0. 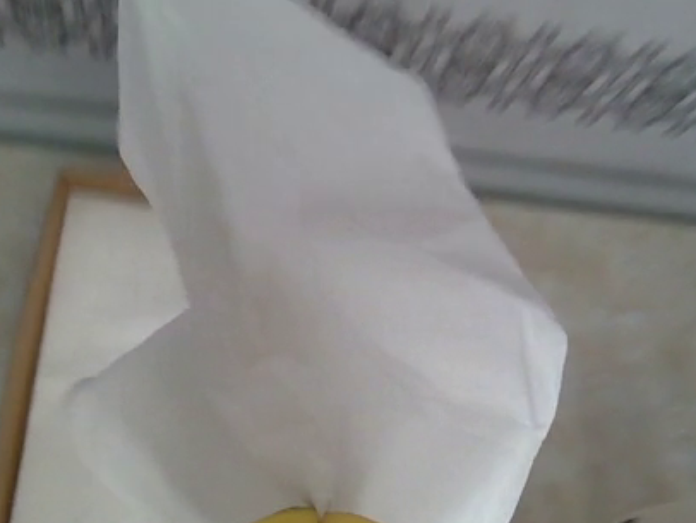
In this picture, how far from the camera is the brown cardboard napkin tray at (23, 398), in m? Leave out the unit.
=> 0.307
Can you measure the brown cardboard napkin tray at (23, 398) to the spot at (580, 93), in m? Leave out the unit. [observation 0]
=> 0.349
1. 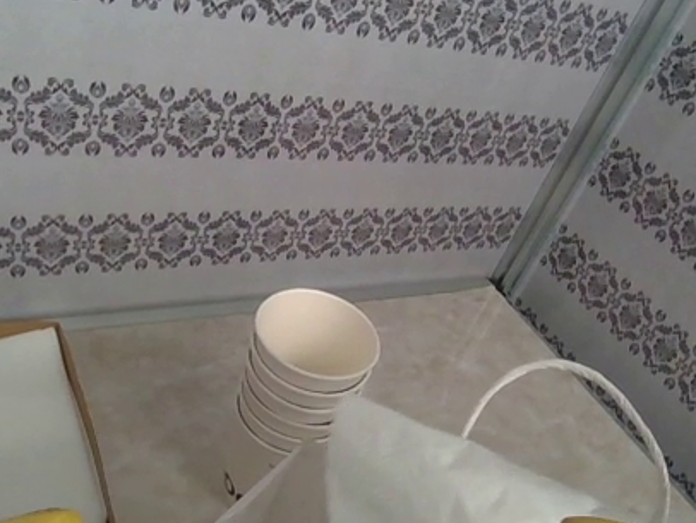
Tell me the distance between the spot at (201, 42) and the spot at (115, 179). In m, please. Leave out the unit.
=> 0.148
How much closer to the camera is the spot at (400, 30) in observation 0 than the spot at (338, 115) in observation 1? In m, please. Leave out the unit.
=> 0.332
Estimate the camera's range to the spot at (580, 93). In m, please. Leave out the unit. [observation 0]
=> 0.411
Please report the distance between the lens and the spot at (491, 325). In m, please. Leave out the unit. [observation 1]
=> 0.879
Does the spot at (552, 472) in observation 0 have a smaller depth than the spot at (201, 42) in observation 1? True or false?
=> true
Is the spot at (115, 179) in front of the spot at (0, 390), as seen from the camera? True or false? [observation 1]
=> false
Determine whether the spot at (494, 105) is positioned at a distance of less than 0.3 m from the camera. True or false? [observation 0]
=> false
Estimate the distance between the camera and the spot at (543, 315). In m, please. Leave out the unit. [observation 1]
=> 0.975
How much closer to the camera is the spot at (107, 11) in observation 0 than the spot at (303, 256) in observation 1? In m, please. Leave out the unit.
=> 0.447
